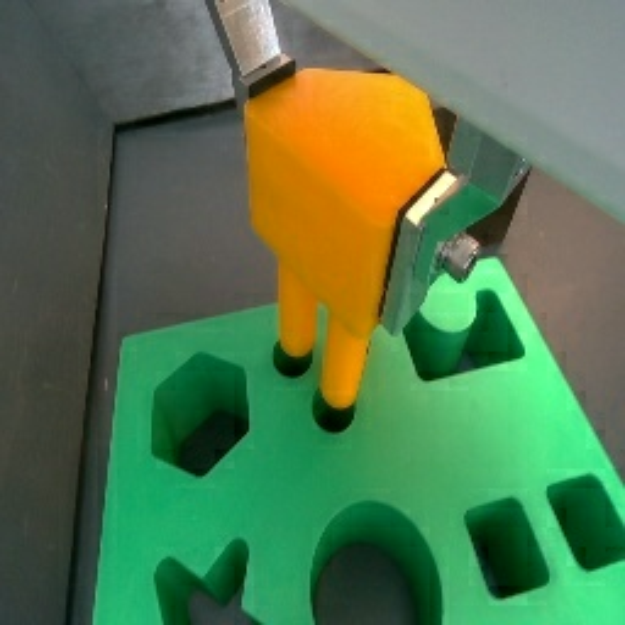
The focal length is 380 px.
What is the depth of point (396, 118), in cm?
13.4
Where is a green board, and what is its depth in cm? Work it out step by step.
Position in the image: (467, 457)
Opposite edges: (113, 443), (596, 443)
Apparent size = 596 - 113 = 483 px
Physical size: about 23.2 cm
Distance = focal length * physical size / apparent size = 380 * 23.2 / 483 = 18.3 cm
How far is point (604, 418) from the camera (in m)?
0.239
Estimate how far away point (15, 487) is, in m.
0.195
